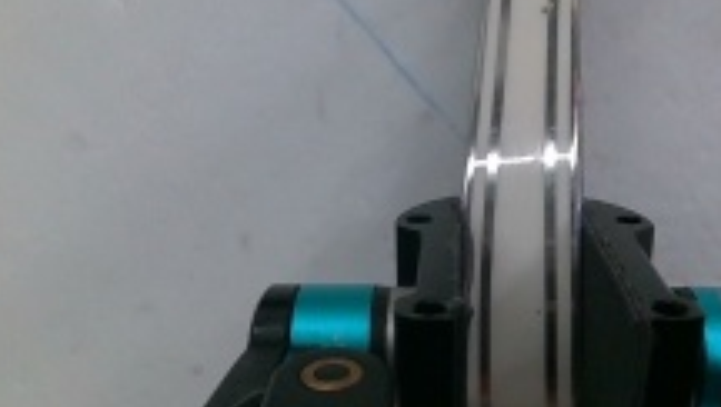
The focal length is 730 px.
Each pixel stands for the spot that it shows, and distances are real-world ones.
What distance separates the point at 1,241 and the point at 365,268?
82 mm

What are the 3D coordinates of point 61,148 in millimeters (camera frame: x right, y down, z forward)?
(-61, -11, 159)

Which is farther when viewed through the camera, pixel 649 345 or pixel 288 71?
pixel 288 71

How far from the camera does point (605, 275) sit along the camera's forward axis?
80mm

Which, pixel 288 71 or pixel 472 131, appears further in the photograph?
pixel 288 71

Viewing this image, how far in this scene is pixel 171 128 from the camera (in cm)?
15.1

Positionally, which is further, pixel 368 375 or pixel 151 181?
pixel 151 181

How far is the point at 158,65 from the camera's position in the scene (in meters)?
0.15

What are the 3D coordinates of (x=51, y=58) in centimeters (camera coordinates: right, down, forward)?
(-6.4, -3.0, 16.1)

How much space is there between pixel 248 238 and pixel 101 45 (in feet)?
0.17

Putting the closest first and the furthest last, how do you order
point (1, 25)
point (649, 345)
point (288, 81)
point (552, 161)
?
point (649, 345)
point (552, 161)
point (288, 81)
point (1, 25)

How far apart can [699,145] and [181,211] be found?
98 mm

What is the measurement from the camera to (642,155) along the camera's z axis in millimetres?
119

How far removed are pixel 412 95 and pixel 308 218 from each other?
3.0 cm

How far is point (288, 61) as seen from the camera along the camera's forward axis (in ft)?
0.47

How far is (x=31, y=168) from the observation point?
16.2 cm

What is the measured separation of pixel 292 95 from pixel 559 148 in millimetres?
64

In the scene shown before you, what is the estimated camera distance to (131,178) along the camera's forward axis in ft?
0.50

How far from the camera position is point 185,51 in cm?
15.0

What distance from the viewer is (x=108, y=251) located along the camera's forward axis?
0.15m

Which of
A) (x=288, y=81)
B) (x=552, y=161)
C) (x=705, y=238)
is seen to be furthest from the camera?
(x=288, y=81)

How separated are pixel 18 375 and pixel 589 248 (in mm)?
128

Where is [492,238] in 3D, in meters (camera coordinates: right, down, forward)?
(0.017, 0.005, 0.093)
